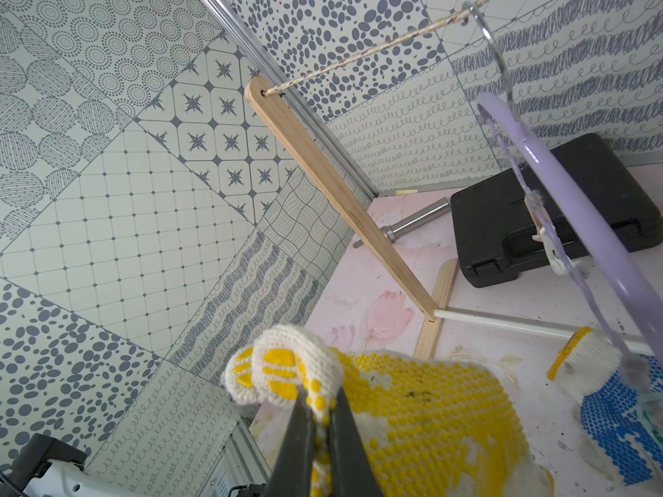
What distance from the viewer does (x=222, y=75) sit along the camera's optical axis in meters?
0.651

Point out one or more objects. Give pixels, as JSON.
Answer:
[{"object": "hanger", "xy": [610, 258]}]

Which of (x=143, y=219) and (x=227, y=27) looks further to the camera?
(x=227, y=27)

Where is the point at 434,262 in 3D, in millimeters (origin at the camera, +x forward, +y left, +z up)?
(599, -213, -26)

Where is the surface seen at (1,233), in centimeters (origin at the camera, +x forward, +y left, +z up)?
(44.4, 56.8, 2.3)

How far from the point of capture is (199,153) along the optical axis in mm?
628

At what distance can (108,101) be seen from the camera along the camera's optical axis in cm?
52.1

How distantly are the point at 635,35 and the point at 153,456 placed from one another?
1.064 m

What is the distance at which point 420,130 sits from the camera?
64.7 centimetres

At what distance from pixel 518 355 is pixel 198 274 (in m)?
0.626

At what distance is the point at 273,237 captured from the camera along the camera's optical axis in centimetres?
75.0

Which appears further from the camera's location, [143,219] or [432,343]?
[143,219]

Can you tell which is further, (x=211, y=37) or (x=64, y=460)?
(x=211, y=37)

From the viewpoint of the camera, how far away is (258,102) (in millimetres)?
260

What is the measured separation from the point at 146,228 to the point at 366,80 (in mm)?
565

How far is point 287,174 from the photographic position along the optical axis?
2.512 feet

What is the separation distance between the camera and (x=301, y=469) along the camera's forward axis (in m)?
0.063

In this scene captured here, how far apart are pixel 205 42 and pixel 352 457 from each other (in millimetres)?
803
